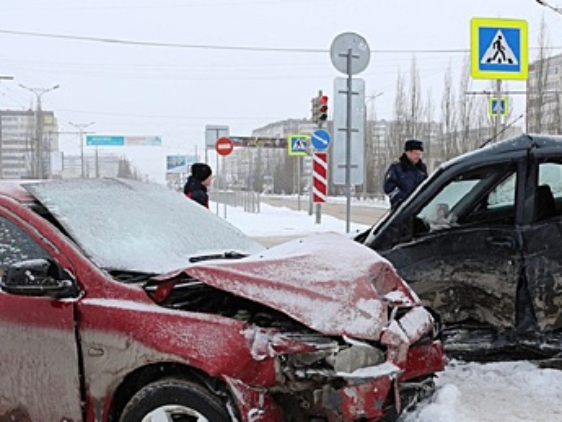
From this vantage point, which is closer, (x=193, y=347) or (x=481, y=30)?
(x=193, y=347)

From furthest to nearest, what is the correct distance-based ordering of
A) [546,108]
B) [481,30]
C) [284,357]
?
[546,108] > [481,30] > [284,357]

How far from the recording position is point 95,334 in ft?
12.3

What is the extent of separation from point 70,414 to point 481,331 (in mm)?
2862

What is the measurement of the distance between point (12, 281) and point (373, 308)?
174 centimetres

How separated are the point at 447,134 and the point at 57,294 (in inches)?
2063

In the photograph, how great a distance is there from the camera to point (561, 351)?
5033 mm

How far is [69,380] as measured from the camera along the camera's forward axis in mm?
3827

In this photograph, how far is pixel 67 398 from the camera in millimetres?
3833

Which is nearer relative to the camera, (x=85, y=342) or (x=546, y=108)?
(x=85, y=342)

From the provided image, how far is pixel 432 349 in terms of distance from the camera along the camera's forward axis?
4.22 m

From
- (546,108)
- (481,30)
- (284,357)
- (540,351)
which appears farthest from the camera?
(546,108)

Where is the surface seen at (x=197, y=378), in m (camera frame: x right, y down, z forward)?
(-0.37, 0.76, 3.58)

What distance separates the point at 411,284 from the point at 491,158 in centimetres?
106

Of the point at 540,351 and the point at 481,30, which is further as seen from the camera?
the point at 481,30

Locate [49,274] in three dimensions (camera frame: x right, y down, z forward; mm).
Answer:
(-1112, 308, 3892)

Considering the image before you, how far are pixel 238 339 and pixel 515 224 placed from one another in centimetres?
260

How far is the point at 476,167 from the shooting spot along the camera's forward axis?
5.61 meters

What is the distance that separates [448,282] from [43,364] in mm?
2828

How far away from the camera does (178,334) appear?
356 cm

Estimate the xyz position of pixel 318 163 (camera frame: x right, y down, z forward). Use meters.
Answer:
(1.03, -1.29, 21.66)

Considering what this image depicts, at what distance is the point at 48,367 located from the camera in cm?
387

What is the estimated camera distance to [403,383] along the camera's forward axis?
3.95 m
